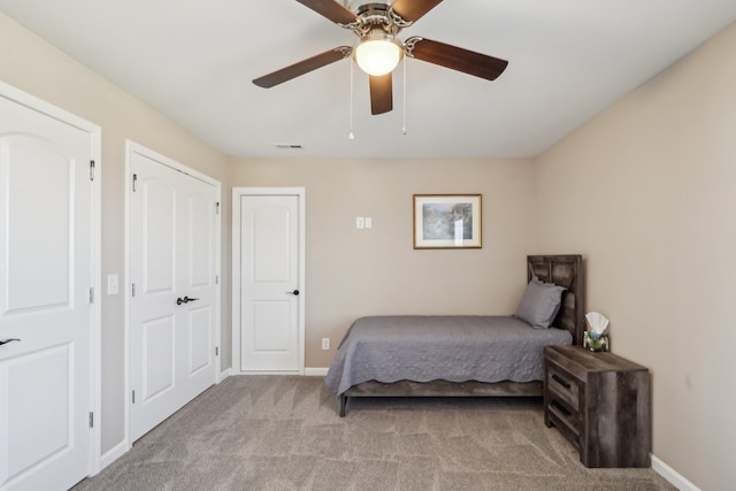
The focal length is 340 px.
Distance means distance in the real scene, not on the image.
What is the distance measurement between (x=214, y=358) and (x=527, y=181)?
386 cm

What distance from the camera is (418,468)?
2.11m

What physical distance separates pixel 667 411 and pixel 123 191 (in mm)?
3664

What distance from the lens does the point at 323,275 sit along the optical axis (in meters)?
3.79

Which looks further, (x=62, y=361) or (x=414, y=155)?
(x=414, y=155)

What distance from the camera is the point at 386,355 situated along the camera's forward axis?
2805mm

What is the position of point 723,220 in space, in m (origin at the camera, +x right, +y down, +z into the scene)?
(1.77, -0.13, 1.68)

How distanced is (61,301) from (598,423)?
3.19 m

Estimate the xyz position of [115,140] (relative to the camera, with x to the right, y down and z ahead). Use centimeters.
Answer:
(-165, -69, 221)

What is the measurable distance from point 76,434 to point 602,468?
311 centimetres

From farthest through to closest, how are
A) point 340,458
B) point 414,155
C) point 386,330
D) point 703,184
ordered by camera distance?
point 414,155 → point 386,330 → point 340,458 → point 703,184

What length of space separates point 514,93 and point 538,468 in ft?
7.96

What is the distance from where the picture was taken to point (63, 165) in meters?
1.85

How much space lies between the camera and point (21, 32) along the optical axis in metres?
1.64

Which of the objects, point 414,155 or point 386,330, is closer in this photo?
point 386,330

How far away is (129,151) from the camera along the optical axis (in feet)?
7.55

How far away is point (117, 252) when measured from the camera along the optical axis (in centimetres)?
222

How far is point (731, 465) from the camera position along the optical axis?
162 cm

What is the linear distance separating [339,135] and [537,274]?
8.00 ft

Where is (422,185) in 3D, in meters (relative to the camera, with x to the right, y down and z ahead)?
(0.62, -0.68, 3.81)

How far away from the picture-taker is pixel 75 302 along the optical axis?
191 cm

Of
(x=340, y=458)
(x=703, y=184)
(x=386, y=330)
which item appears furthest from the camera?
(x=386, y=330)

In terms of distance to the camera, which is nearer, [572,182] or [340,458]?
[340,458]
